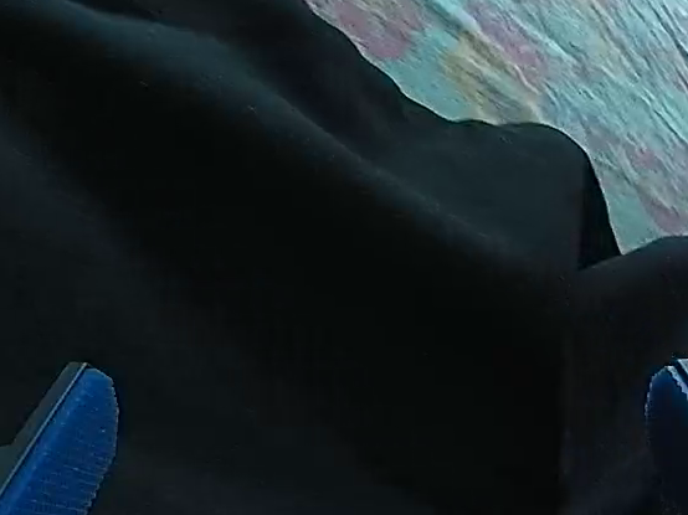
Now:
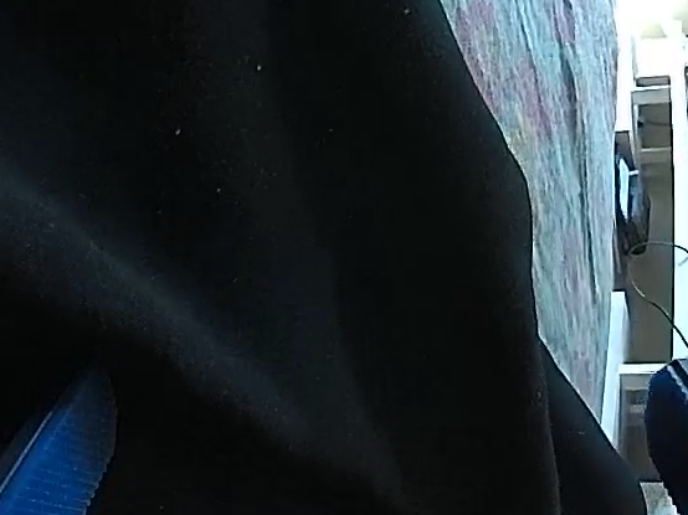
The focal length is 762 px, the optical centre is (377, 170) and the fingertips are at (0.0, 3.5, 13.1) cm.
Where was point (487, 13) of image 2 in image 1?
[650, 157]
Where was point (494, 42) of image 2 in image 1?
[664, 173]
